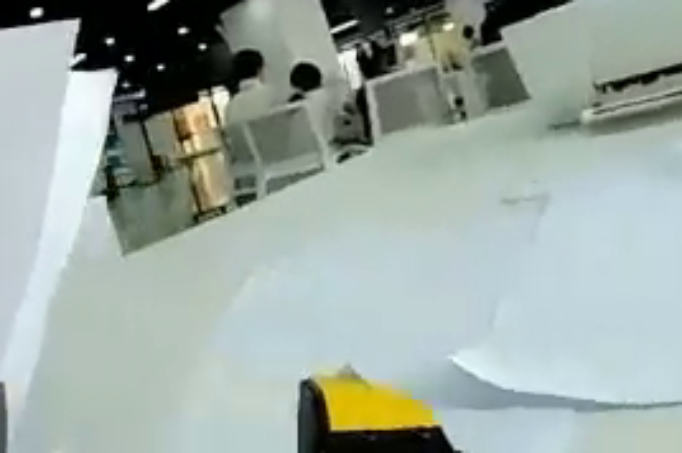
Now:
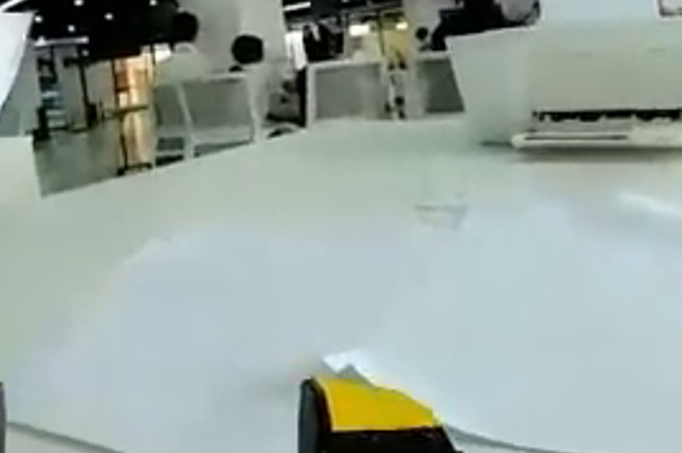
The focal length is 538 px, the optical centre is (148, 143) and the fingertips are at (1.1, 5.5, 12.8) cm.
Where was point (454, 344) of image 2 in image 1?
[564, 320]
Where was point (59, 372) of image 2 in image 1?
[189, 417]
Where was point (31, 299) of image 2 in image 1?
[146, 350]
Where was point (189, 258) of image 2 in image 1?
[294, 285]
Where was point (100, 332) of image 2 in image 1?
[223, 371]
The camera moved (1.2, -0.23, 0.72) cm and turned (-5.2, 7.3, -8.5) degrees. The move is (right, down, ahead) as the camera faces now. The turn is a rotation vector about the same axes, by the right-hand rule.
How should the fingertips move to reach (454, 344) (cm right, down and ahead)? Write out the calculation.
Same point in image 1: (564, 320)
Lens distortion: too large to triangulate
Depth by eye ≈ 18.7 cm
Right of the camera ≈ 12.8 cm
Down from the camera ≈ 8.4 cm
Offset = (right, down, depth) − fingertips = (12.8, 8.4, 18.7) − (1.1, 5.5, 12.8) = (11.7, 2.9, 5.9) cm
Between the fingers? no
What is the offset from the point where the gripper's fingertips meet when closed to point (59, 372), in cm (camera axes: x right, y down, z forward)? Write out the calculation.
Same point in image 1: (189, 417)
Lens distortion: too large to triangulate
Depth by eye ≈ 22.0 cm
Right of the camera ≈ -3.9 cm
Down from the camera ≈ 10.2 cm
Offset = (right, down, depth) − fingertips = (-3.9, 10.2, 22.0) − (1.1, 5.5, 12.8) = (-5.0, 4.7, 9.2) cm
Between the fingers? no
